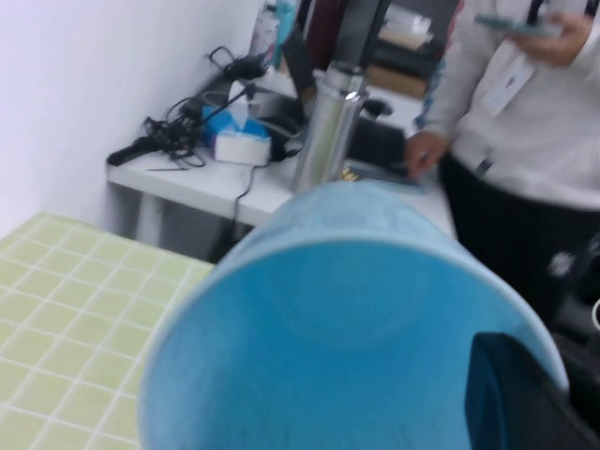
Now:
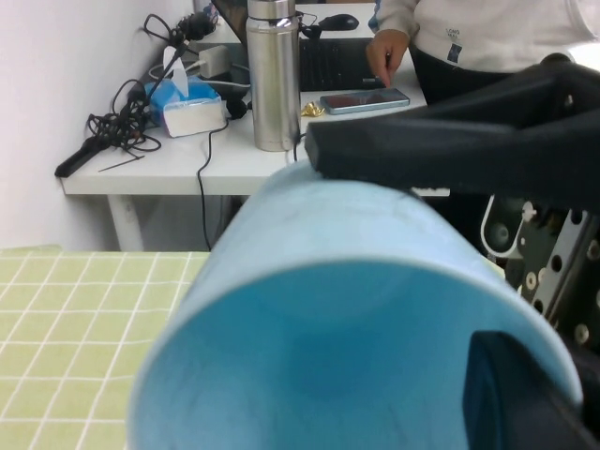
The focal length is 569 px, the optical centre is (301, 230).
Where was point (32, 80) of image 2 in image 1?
[118, 73]
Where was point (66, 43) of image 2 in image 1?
[153, 50]
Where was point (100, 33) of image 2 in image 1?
[181, 49]
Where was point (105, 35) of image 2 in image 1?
[184, 52]
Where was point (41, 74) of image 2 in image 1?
[127, 71]
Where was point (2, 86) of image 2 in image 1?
[95, 72]
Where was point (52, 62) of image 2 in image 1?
[139, 63]
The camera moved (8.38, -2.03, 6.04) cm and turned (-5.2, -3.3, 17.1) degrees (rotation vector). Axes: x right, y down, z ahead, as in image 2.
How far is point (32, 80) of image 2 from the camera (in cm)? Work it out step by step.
Match in image 1: (118, 73)
Lens distortion: small
Corrected for the turn = (118, 73) rotated by (5.2, 3.3, -17.1) degrees = (103, 77)
Parallax in x = 103 - 32 = 71 px
Pixels from centre = 103 - 301 = -198 px
Depth = (focal length × move right - pixels from centre × move ahead) / parallax = (569 × 8.38 - (-198) × 6.04) / 71 = (4768.22 - (-1195.92)) / 71 = 5964.14 / 71 = 84.0 cm
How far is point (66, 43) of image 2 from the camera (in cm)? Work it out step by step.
Match in image 1: (153, 50)
Lens distortion: small
Corrected for the turn = (153, 50) rotated by (5.2, 3.3, -17.1) degrees = (129, 44)
Parallax in x = 129 - 66 = 63 px
Pixels from centre = 129 - 301 = -172 px
Depth = (focal length × move right - pixels from centre × move ahead) / parallax = (569 × 8.38 - (-172) × 6.04) / 63 = (4768.22 - (-1038.88)) / 63 = 5807.1 / 63 = 92.2 cm
